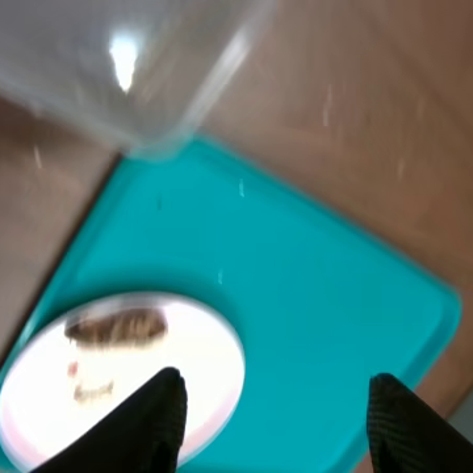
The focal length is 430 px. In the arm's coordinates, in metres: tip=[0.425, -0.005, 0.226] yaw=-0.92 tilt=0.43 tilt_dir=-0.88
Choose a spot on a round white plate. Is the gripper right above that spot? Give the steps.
Round white plate: at (45, 419)
Spot straight below the gripper: (135, 155)
Offset right in the picture ≈ -0.094 m
Offset up in the picture ≈ -0.201 m
Picture right, in the arm's axes = (cos(yaw), sin(yaw)) = (cos(-0.92), sin(-0.92)) = (0.606, -0.796)
Picture up, in the arm's axes = (-sin(yaw), cos(yaw)) = (0.796, 0.606)
Move = offset right * picture right + offset up * picture up = -0.094 * (0.606, -0.796) + (-0.201) * (0.796, 0.606) = (-0.217, -0.047) m
Goal = tip + move = (0.425, -0.005) + (-0.217, -0.047) = (0.208, -0.052) m
Length of the move = sqrt((-0.217)^2 + (-0.047)^2) = 0.222 m
Lined up (within 0.02 m)? 0.222 >= 0.02, so no
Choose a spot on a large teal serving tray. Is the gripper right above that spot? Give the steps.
Large teal serving tray: at (200, 230)
Spot straight below the gripper: (135, 155)
Offset right in the picture ≈ 0.040 m
Offset up in the picture ≈ -0.060 m
Picture right, in the arm's axes = (cos(yaw), sin(yaw)) = (cos(-0.92), sin(-0.92)) = (0.606, -0.796)
Picture up, in the arm's axes = (-sin(yaw), cos(yaw)) = (0.796, 0.606)
Move = offset right * picture right + offset up * picture up = 0.040 * (0.606, -0.796) + (-0.060) * (0.796, 0.606) = (-0.024, -0.068) m
Goal = tip + move = (0.425, -0.005) + (-0.024, -0.068) = (0.401, -0.073) m
Length of the move = sqrt((-0.024)^2 + (-0.068)^2) = 0.072 m
Lined up (within 0.02 m)? 0.072 >= 0.02, so no
